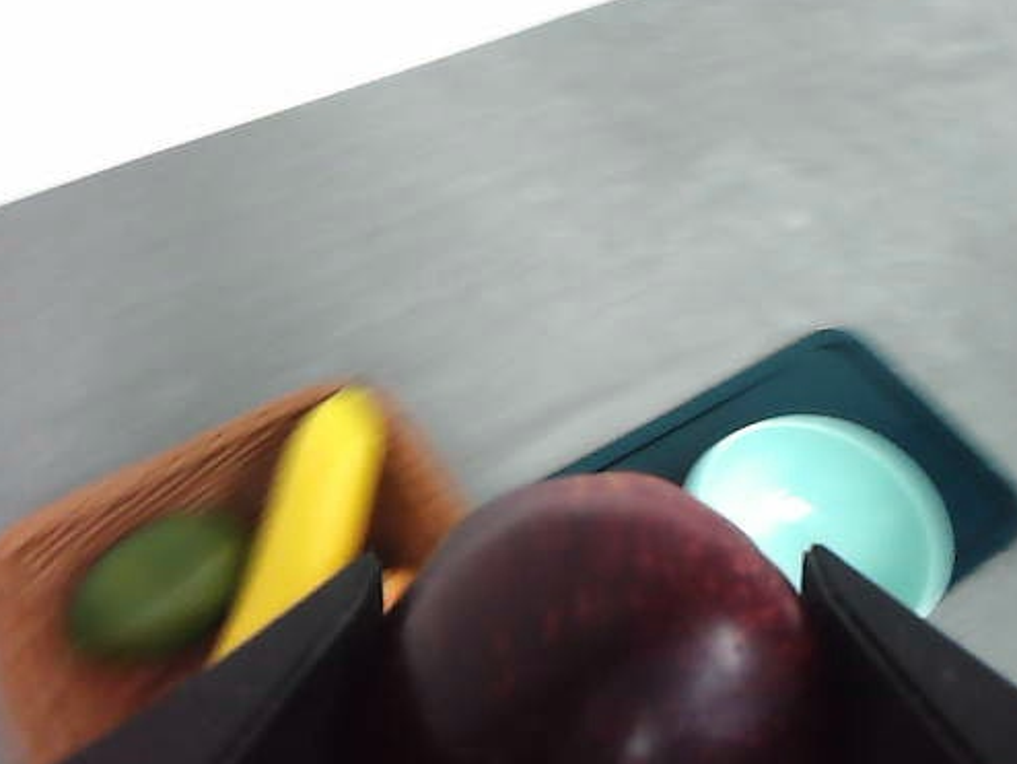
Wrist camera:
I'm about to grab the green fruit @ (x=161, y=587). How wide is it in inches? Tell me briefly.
I'd put it at 2.2 in.
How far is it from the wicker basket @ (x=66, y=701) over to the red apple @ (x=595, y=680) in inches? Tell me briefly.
About 15.4 in apart.
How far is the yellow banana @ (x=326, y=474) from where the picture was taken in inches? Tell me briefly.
It's roughly 16.5 in from the lens.
